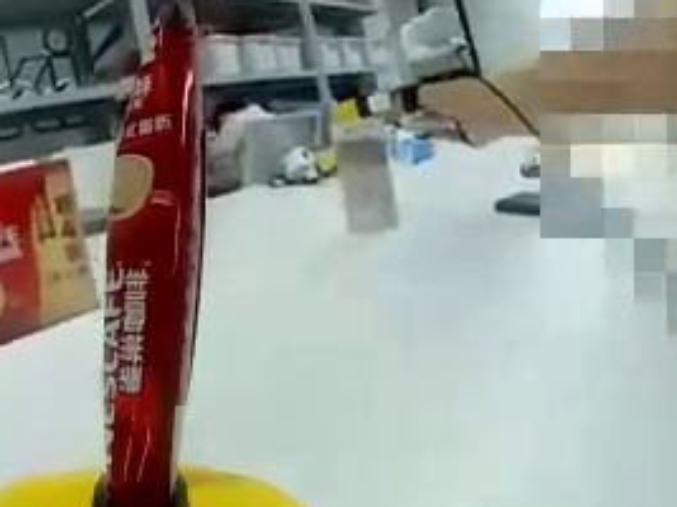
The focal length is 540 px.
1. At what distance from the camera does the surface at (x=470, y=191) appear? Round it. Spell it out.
Ninety centimetres.
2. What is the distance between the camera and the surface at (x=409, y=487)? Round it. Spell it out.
Twenty-two centimetres.
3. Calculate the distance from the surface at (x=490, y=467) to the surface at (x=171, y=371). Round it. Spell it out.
Nineteen centimetres.
